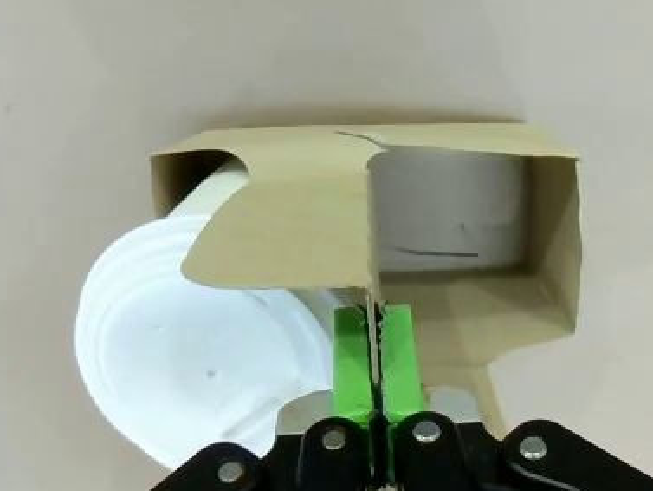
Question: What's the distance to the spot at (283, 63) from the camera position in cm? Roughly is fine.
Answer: 33

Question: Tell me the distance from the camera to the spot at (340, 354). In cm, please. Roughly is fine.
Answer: 14

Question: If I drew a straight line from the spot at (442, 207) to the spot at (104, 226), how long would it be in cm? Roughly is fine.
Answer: 20

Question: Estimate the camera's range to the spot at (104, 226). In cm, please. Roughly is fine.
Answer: 36

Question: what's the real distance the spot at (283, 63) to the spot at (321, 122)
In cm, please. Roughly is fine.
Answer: 4

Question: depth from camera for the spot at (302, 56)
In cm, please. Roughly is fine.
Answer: 33

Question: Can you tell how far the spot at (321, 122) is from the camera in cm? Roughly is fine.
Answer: 34

